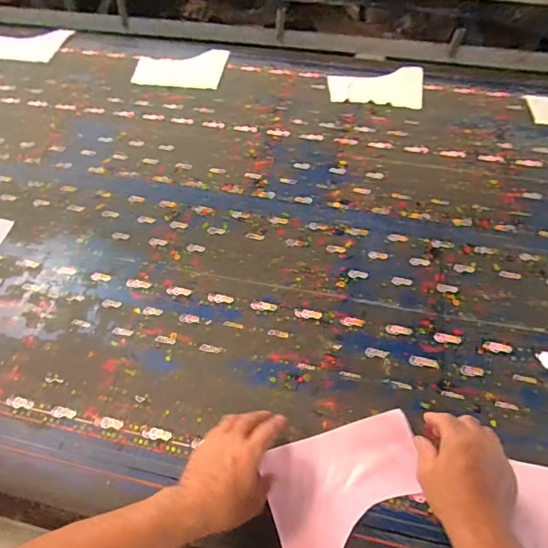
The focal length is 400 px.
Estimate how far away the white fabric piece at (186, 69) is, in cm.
107.6
